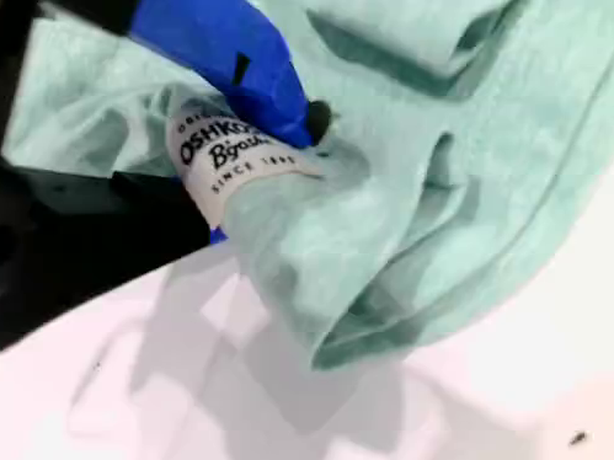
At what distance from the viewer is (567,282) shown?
10.0 centimetres

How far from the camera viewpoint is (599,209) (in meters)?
0.10

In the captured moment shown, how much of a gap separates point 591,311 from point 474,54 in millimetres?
60

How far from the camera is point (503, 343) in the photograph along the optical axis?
103mm

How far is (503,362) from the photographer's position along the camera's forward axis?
4.04 inches

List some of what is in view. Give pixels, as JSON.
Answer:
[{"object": "white label", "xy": [227, 151]}]

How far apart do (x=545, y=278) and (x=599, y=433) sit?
0.03 meters

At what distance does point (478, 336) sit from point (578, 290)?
23 mm

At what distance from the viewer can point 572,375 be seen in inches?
3.79

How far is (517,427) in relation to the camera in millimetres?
99

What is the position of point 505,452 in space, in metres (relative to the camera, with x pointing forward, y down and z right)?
(0.099, 0.046, 0.041)

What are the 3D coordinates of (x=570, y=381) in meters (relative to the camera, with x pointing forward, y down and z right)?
(0.096, 0.031, 0.053)

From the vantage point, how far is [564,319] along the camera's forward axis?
0.10m

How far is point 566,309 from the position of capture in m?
0.10
